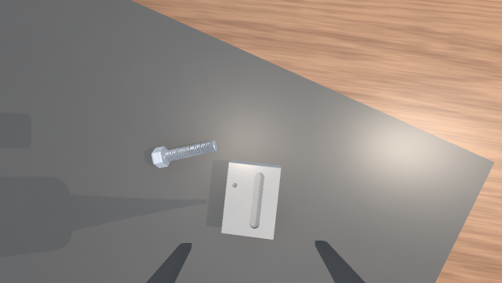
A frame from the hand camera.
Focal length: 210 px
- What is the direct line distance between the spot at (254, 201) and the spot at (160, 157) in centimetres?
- 10.4 cm
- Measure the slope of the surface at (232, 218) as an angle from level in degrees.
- 0°
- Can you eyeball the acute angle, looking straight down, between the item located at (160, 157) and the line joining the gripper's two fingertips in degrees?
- 11°
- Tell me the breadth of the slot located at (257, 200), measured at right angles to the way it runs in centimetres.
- 0.9 cm
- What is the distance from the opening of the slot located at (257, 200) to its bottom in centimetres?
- 0.4 cm
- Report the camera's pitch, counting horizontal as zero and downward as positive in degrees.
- 87°
